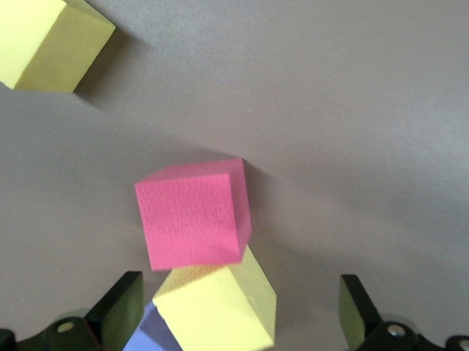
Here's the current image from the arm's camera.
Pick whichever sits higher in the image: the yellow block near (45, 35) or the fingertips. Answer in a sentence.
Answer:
The yellow block near (45, 35) is higher in the image.
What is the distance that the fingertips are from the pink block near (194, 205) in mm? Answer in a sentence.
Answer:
Distance is 65 millimetres.
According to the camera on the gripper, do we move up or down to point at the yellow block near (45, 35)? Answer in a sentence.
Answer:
The gripper should go up.
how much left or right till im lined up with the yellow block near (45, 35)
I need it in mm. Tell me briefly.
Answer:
118 millimetres to the left, approximately.
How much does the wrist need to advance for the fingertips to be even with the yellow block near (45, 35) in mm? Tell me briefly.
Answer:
42 millimetres.
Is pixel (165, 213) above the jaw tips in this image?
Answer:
Yes.
